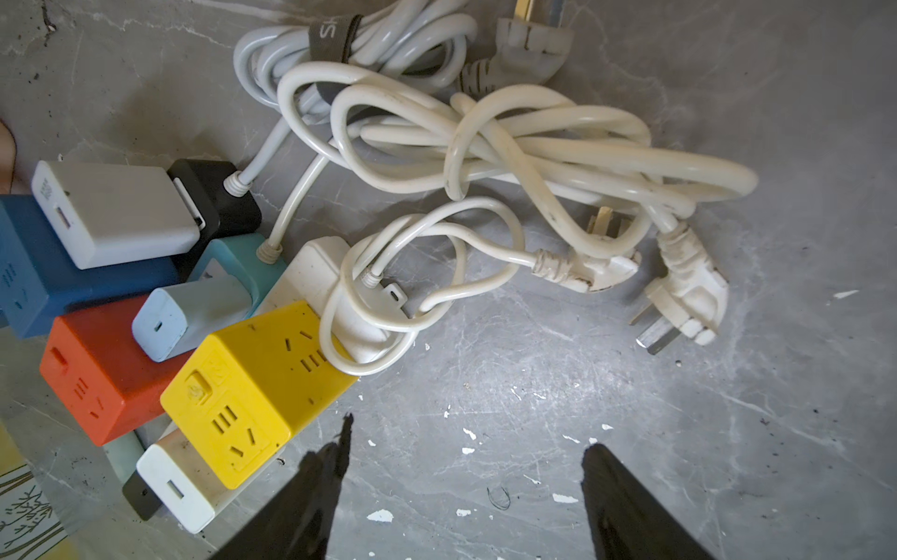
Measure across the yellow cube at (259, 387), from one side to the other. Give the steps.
Real span ≈ 5.7 cm
Opposite edges: (211, 334), (299, 431)
Span in pixels = sqrt((299 - 211)^2 + (431 - 334)^2) = 131 px
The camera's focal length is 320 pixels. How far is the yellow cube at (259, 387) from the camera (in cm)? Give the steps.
Depth = focal length * real span / span in pixels = 320 * 5.7 / 131 = 13.9 cm
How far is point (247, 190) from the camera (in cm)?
21.9
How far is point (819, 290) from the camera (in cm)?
15.0
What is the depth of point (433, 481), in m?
0.242
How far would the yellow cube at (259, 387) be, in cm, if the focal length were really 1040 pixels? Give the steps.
Depth = focal length * real span / span in pixels = 1040 * 5.7 / 131 = 45.3 cm
